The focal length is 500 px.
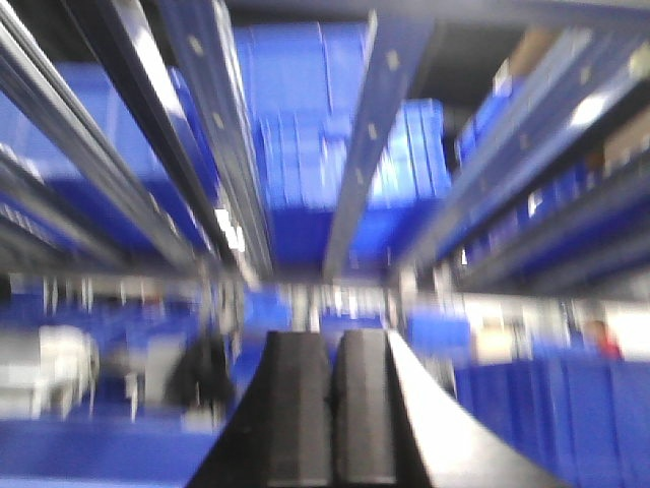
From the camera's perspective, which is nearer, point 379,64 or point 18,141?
point 379,64

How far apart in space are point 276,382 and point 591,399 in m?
0.793

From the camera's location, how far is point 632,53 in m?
0.384

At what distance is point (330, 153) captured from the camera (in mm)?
788

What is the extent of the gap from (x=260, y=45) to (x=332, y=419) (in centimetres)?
83.8

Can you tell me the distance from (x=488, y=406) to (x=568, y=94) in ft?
2.124

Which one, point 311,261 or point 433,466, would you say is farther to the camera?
point 311,261

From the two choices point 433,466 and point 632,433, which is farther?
point 632,433

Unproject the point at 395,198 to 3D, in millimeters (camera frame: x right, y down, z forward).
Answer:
(114, -46, 802)

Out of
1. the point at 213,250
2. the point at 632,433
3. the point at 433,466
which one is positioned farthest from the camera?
the point at 213,250

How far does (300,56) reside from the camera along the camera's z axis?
818mm

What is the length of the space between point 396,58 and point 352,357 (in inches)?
13.74

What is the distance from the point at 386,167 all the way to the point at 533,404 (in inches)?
17.19

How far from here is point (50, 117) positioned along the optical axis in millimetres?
533

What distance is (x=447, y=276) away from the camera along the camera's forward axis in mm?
1190

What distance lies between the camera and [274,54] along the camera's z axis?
0.826 meters

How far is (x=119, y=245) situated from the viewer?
1.086 m

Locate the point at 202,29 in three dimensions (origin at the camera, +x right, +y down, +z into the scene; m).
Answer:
(-0.098, -0.160, 0.410)

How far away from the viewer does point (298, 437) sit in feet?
0.261

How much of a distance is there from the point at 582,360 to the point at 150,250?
0.862 meters

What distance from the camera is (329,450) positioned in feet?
0.259

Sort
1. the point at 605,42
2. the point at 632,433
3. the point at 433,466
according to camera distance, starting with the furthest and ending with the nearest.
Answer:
the point at 632,433 > the point at 605,42 > the point at 433,466

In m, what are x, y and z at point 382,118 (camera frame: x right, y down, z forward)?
(0.057, -0.106, 0.487)
